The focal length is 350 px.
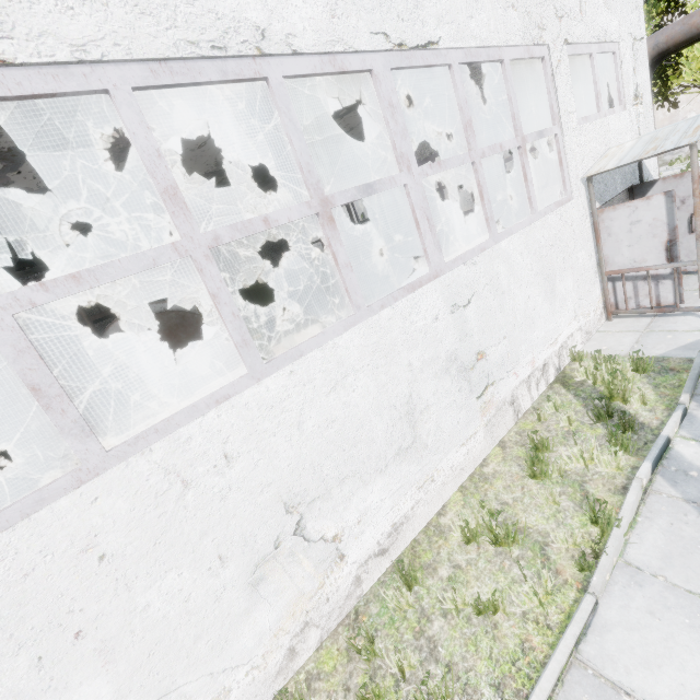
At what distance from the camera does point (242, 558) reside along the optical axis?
3035 millimetres

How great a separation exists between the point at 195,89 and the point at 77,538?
3448 millimetres

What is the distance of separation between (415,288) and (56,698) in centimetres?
450

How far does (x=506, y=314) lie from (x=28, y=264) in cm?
1529

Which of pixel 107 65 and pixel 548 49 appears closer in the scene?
pixel 107 65

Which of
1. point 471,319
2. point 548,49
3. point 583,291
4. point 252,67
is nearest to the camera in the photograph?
point 252,67

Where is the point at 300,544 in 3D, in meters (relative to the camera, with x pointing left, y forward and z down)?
(0.48, 3.36, 1.87)

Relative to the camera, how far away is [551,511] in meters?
3.95

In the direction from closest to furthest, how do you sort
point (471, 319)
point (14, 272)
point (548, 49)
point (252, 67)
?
point (252, 67) < point (471, 319) < point (548, 49) < point (14, 272)

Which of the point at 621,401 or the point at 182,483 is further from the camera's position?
the point at 621,401

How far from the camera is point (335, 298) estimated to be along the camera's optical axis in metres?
11.8

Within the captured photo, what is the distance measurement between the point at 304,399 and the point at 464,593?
7.73 feet

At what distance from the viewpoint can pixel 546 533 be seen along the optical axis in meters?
3.74

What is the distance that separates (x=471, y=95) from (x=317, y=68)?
10863mm

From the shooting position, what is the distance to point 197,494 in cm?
280

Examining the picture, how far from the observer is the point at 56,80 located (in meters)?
2.24

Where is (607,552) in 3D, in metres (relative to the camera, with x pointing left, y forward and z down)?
(-2.37, 3.22, 1.86)

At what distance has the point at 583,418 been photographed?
5.10 meters

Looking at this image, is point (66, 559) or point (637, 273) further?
point (637, 273)

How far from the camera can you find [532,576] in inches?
134

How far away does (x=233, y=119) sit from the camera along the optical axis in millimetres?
8375

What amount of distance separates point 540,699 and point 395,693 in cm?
115

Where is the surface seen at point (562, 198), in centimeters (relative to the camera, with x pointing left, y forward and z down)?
(-381, 627, -272)
